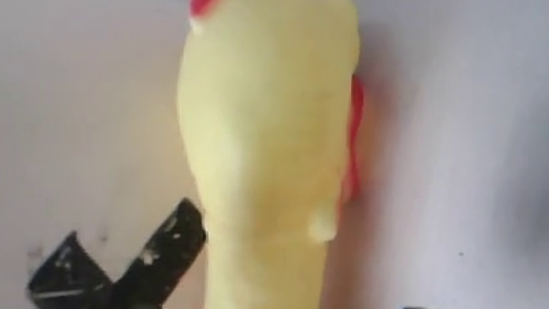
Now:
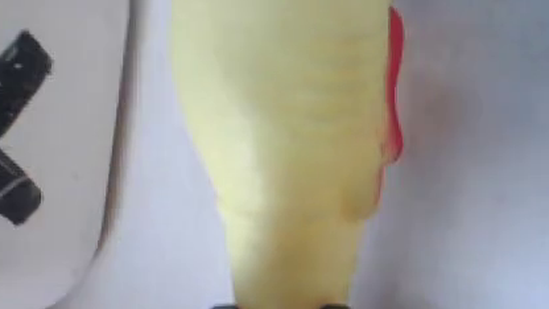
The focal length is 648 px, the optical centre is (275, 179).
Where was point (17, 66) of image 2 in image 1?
[176, 236]
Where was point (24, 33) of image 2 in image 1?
[184, 202]
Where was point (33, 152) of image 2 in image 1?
out of view
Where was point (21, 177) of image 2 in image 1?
out of view
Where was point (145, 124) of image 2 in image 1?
hidden
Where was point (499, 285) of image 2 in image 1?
out of view
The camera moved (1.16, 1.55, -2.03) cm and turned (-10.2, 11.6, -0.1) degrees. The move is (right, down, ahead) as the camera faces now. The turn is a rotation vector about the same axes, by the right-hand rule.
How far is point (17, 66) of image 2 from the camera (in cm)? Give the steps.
Match in image 1: (176, 236)
Lens distortion: small
With the camera's turn undone = (176, 236) rotated by (10.2, -11.6, 0.1) degrees = (35, 120)
Parallax in y = 120 - 66 = 54 px
Pixels from centre = 120 - 179 = -59 px
Depth = (focal length · move down - pixels from centre · move ahead) / parallax = (648 · 1.55 - (-59) · (-2.03)) / 54 = (1004.4 - 119.77) / 54 = 884.63 / 54 = 16.4 cm
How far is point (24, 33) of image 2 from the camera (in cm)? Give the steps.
Match in image 1: (184, 202)
Lens distortion: small
With the camera's turn undone = (184, 202) rotated by (10.2, -11.6, 0.1) degrees = (42, 83)
Parallax in y = 83 - 33 = 50 px
Pixels from centre = 83 - 179 = -96 px
Depth = (focal length · move down - pixels from centre · move ahead) / parallax = (648 · 1.55 - (-96) · (-2.03)) / 50 = (1004.4 - 194.88) / 50 = 809.52 / 50 = 16.2 cm
